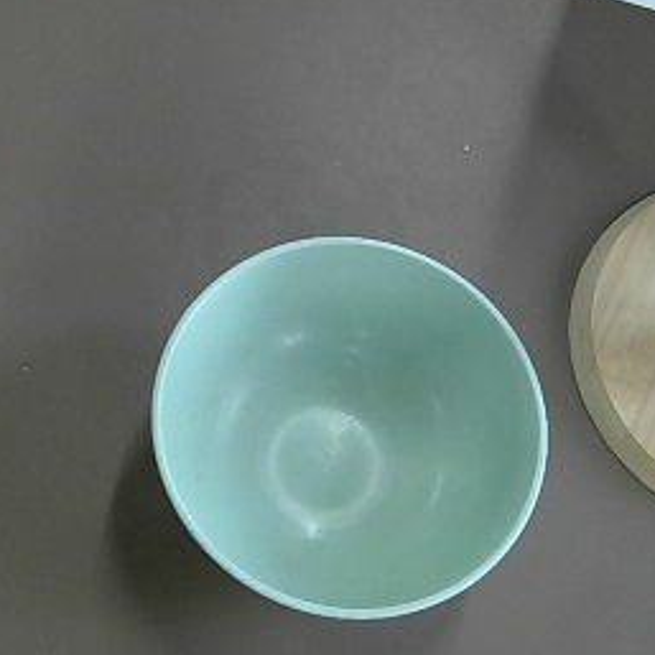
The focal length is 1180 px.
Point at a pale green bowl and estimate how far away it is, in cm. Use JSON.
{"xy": [352, 421], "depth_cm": 44.2}
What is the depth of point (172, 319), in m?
0.46
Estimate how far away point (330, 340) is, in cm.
43.8
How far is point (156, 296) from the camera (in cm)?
46.7
